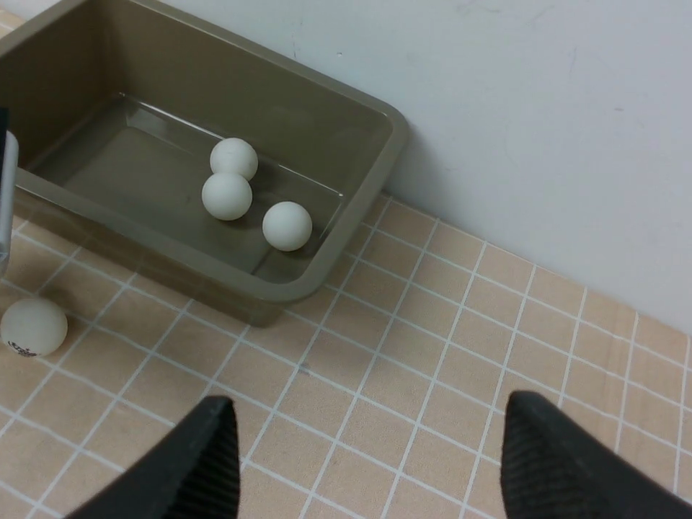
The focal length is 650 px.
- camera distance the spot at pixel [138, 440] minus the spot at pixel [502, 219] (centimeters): -16.0
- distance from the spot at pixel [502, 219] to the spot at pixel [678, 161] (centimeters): 15.1
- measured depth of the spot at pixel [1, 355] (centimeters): 44.4
